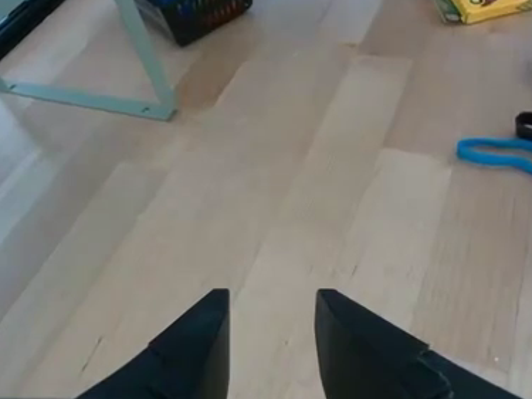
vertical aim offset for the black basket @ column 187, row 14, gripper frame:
98mm up
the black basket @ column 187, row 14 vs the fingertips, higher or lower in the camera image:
higher
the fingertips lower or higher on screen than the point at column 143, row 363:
higher
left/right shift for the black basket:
49mm to the left
